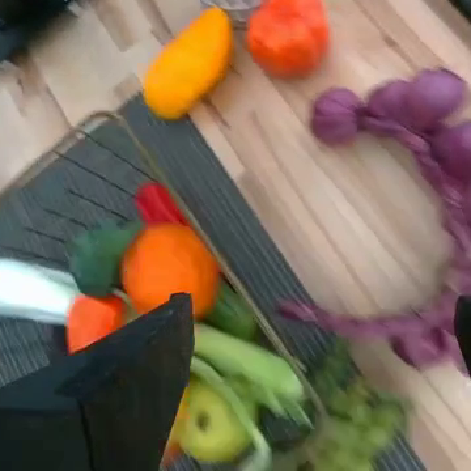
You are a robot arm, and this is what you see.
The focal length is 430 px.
Looking through the wrist camera, on which side of the gripper would you not find the red pepper at pixel (158, 209): right or left?
Answer:
Right
I want a half-size crop that excludes the part of the basket at pixel (72, 194). Which half do I discard, right or left?
Answer:
Left
